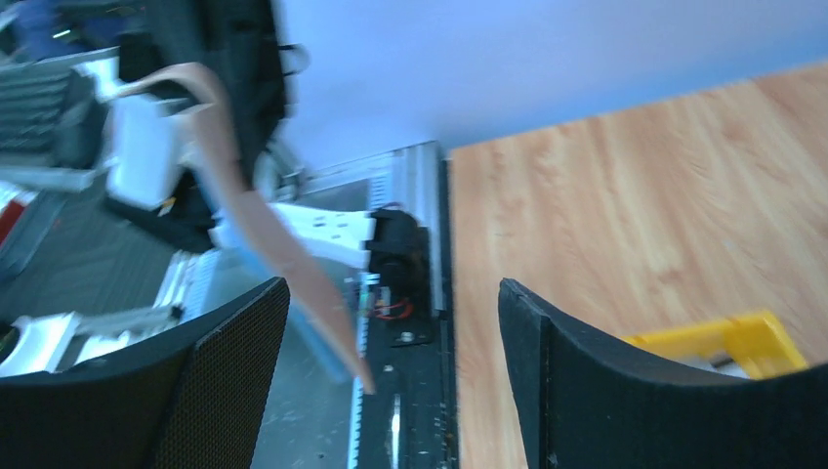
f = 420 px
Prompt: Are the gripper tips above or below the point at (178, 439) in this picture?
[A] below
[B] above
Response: [B] above

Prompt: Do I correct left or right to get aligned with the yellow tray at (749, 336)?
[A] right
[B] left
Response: [A] right

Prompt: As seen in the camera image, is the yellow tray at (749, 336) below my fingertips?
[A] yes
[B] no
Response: [A] yes

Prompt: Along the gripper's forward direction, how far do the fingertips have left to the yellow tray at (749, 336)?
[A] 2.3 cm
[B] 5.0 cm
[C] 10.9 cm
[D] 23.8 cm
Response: [C] 10.9 cm

